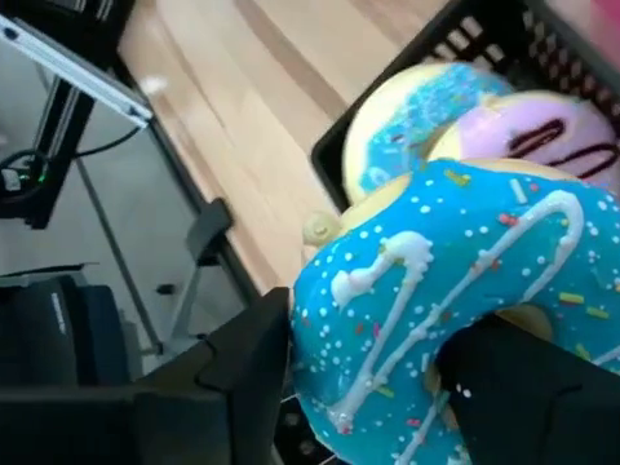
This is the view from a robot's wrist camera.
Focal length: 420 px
Check whether the blue-iced donut located at (481, 240) sits less than 0.069 m away from the jaw tips. True or false?

True.

What is the separation between the fingertips and the black slatted basket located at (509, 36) (meters)? Tell me briefly.

About 0.138 m straight-line.

